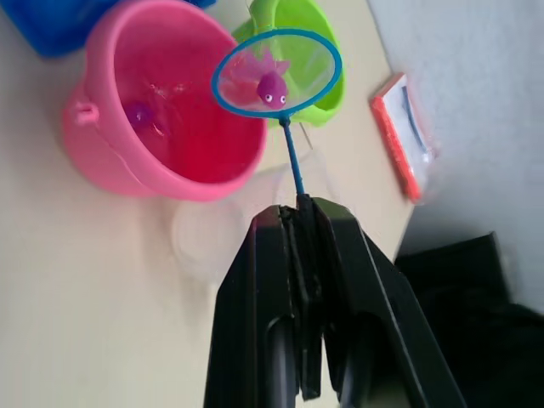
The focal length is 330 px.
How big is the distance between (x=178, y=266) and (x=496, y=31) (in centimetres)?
72.2

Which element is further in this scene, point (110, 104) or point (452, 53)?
point (452, 53)

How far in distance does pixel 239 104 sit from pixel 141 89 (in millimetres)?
84

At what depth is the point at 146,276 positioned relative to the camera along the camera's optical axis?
9.07 inches

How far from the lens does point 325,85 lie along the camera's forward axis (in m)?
0.184

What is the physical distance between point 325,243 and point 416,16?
77.1 cm

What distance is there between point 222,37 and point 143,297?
0.178 metres

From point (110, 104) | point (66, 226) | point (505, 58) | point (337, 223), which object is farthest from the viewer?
point (505, 58)

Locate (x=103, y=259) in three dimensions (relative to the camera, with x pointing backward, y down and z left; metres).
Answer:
(-0.212, 0.038, 0.108)

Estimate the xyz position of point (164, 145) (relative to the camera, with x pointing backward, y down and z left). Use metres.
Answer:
(-0.240, -0.040, 0.077)

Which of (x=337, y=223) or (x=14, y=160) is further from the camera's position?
(x=14, y=160)

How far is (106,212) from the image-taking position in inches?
8.56

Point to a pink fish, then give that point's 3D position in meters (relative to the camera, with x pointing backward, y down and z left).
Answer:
[272,87], at (-0.185, -0.063, -0.001)

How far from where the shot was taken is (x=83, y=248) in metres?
0.205

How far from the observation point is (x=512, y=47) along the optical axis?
0.617m

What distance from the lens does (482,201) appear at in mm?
820

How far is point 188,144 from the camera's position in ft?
0.792

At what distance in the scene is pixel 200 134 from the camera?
0.238m
